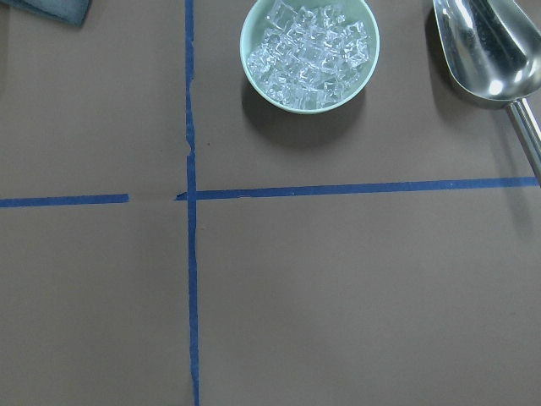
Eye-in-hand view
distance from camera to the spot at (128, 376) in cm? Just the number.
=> 43.0
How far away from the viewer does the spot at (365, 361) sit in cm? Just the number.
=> 41.5
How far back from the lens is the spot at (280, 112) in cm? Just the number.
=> 43.5
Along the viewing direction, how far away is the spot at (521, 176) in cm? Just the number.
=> 41.4
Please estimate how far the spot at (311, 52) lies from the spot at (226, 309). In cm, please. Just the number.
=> 28.8
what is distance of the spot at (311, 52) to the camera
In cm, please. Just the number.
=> 40.2
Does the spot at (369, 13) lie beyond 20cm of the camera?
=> Yes.
